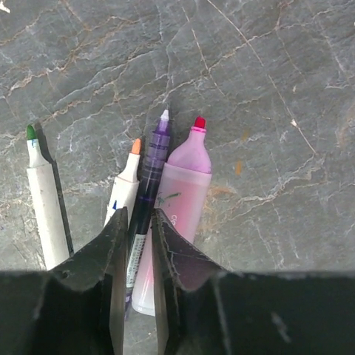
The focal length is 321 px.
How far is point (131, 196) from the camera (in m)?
0.159
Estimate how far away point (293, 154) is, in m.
0.161
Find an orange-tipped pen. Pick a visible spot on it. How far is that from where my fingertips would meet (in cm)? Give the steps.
Where the fingertips would meet: at (140, 214), depth ≈ 15.0 cm
Orange-tipped pen: at (126, 185), depth ≈ 15.8 cm
Ahead = object depth - fingertip depth = 15.8 - 15.0 = 0.8 cm
Right of the fingertips ≈ -0.7 cm
Down from the fingertips ≈ -1.3 cm
Distance = √(ahead² + right² + down²) = √(0.8² + (-0.7)² + (-1.3)²) = 1.7 cm
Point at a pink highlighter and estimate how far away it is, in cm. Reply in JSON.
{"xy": [184, 185], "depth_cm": 15.0}
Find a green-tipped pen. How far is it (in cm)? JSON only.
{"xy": [44, 200], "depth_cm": 15.9}
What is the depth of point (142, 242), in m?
0.163
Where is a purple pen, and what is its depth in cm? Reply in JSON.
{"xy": [154, 159], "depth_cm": 15.6}
